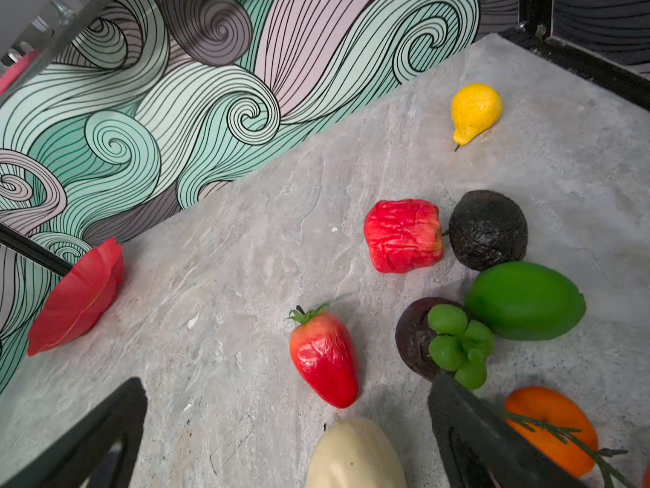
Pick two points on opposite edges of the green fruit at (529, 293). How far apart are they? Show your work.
True size ≈ 5.3 cm
Edge pixels: (511, 339), (541, 265)
Size in pixels = √((541 - 511)² + (339 - 265)²) = 80 px
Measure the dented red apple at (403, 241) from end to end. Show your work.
True size ≈ 6.2 cm
Edge pixels: (398, 201), (408, 270)
Size in pixels = √((408 - 398)² + (270 - 201)²) = 70 px
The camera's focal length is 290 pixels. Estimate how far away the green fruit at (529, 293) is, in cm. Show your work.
Distance = focal length · true size / size in pixels = 290 · 5.3 / 80 = 19.2 cm
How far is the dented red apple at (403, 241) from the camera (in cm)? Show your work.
Distance = focal length · true size / size in pixels = 290 · 6.2 / 70 = 25.7 cm
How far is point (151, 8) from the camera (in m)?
0.462
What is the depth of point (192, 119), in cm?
58.6
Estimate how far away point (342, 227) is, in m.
0.384
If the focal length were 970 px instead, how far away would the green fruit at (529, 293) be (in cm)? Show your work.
Distance = focal length · true size / size in pixels = 970 · 5.3 / 80 = 64.3 cm
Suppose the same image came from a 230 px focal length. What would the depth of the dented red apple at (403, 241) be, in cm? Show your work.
Distance = focal length · true size / size in pixels = 230 · 6.2 / 70 = 20.4 cm
